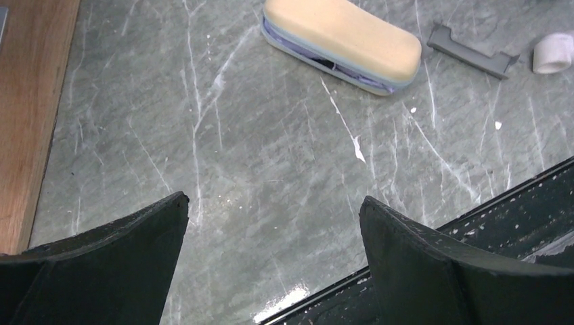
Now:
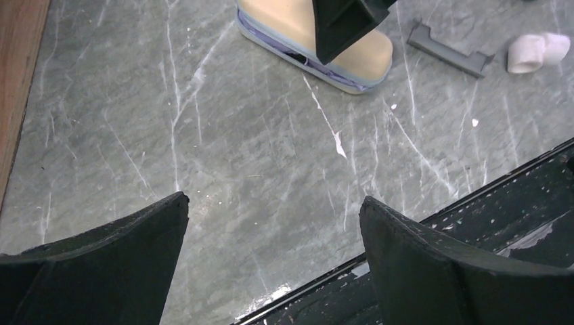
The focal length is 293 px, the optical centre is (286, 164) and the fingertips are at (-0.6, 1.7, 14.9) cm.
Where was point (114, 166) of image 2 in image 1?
[139, 171]
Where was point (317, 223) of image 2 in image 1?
[336, 227]
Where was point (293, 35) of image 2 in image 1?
[321, 42]
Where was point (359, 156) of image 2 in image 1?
[378, 161]
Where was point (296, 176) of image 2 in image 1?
[315, 181]
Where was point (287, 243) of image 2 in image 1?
[306, 247]
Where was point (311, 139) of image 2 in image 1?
[329, 143]
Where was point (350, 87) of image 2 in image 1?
[379, 89]
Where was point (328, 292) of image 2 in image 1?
[348, 297]
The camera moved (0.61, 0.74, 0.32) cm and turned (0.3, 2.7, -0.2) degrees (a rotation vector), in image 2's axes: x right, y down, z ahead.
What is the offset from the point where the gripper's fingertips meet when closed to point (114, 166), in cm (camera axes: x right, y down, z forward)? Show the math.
In image 1: (139, 171)
Lens distortion: small
Corrected for the turn = (139, 171) rotated by (-0.3, -2.7, 0.2) degrees = (121, 172)
Shift in x = 121 - 114 = 7 px, too small to triangulate
Depth by eye: about 31.2 cm
Right of the camera = (x - centre x) * depth / focal length = (114 - 286) * 31.2 / 293 = -18.3 cm
Down from the camera = (y - centre y) * depth / focal length = (166 - 164) * 31.2 / 293 = 0.2 cm
Offset = (right, down, depth) - fingertips = (-18.3, 0.2, 31.2) - (-0.6, 1.7, 14.9) = (-17.7, -1.5, 16.3) cm
If I closed now, would that point be between the fingertips? no
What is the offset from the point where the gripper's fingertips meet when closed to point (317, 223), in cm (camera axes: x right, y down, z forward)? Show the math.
In image 1: (336, 227)
Lens distortion: small
Corrected for the turn = (336, 227) rotated by (-0.3, -2.7, 0.2) degrees = (322, 228)
Shift in x = 322 - 317 = 5 px, too small to triangulate
Depth by eye: about 32.3 cm
Right of the camera = (x - centre x) * depth / focal length = (317 - 286) * 32.3 / 293 = 3.4 cm
Down from the camera = (y - centre y) * depth / focal length = (223 - 164) * 32.3 / 293 = 6.5 cm
Offset = (right, down, depth) - fingertips = (3.4, 6.5, 32.3) - (-0.6, 1.7, 14.9) = (4.0, 4.8, 17.4) cm
If I closed now, would that point be between the fingertips? no
